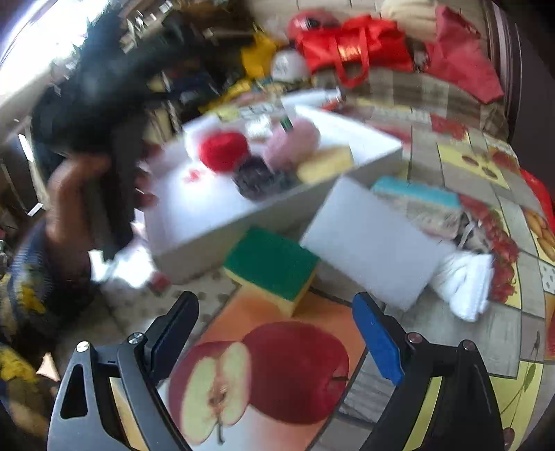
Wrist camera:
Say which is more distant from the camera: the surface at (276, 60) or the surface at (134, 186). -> surface at (276, 60)
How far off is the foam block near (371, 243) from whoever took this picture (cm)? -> 11.8
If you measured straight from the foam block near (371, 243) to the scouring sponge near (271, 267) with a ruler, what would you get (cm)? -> 6.4
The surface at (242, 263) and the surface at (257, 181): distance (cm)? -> 10.4
